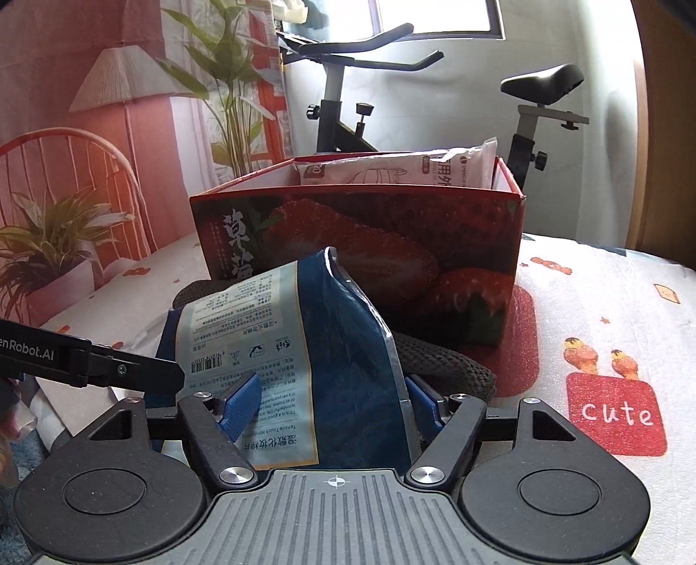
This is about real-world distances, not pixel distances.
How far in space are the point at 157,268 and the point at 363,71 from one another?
1.048m

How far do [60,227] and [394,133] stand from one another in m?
1.103

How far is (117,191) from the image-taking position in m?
0.463

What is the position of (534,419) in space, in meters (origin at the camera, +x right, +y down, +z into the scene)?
(0.062, 0.036, 0.082)

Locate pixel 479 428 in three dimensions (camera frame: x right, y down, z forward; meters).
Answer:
(0.043, 0.037, 0.084)

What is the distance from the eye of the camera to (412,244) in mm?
228

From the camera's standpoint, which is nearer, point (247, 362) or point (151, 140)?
point (247, 362)

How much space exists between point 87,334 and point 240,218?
0.904 feet

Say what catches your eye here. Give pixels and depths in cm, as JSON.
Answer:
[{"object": "printed bed cover", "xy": [609, 304], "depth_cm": 26.2}, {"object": "blue cotton-pad pouch", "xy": [304, 330], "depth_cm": 16.4}, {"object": "strawberry box", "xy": [361, 242], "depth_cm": 24.4}]

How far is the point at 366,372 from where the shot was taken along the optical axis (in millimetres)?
143

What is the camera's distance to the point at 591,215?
0.727m

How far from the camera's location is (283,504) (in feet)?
0.173

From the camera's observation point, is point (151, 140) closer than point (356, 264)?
No

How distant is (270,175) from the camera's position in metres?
0.413

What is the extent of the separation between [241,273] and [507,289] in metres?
0.245

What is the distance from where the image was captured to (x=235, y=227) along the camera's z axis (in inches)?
11.41

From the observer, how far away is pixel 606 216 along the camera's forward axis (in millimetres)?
595

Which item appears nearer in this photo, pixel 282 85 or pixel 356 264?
pixel 356 264
